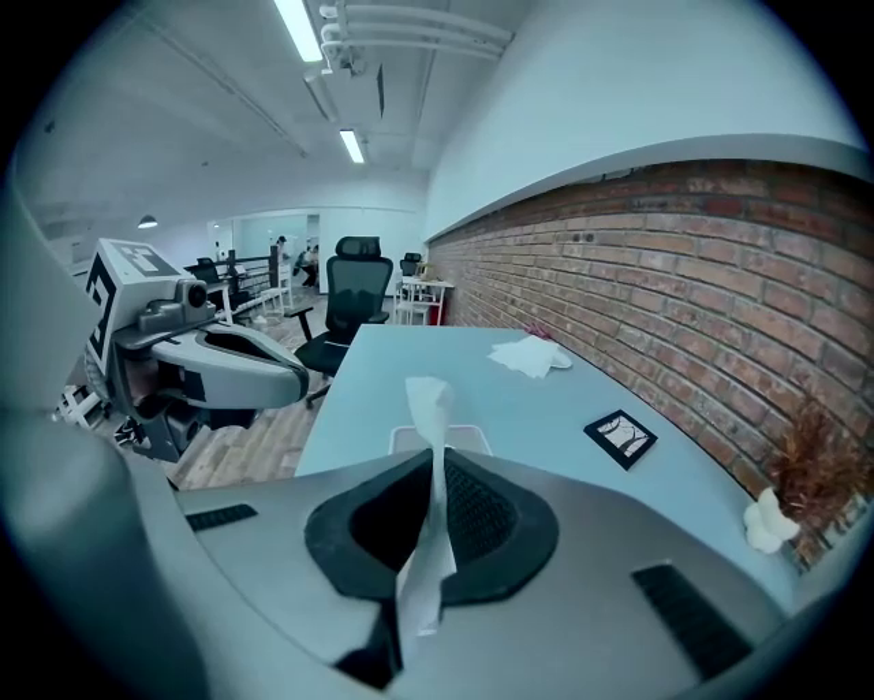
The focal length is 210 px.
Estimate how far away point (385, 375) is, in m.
0.47
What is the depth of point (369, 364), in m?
0.51
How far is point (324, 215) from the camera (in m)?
3.87
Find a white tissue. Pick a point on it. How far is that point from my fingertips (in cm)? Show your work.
Where the fingertips would meet: at (427, 444), depth ≈ 10.7 cm
White tissue: at (529, 356), depth ≈ 60.8 cm
Ahead = object depth - fingertip depth = 60.8 - 10.7 = 50.1 cm
Right of the fingertips ≈ 28.2 cm
Down from the fingertips ≈ -2.8 cm
Total distance = √(ahead² + right² + down²) = √(50.1² + 28.2² + (-2.8)²) = 57.6 cm
